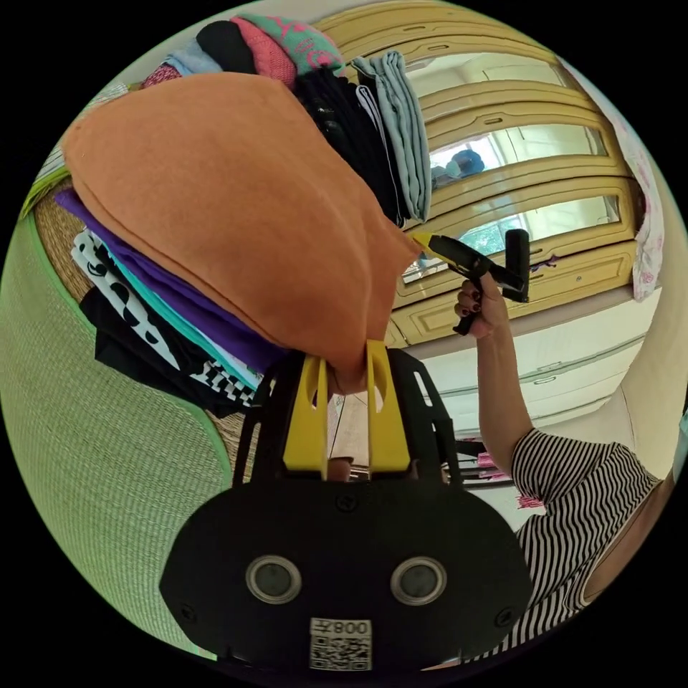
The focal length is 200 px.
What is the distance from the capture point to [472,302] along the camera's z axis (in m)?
0.23
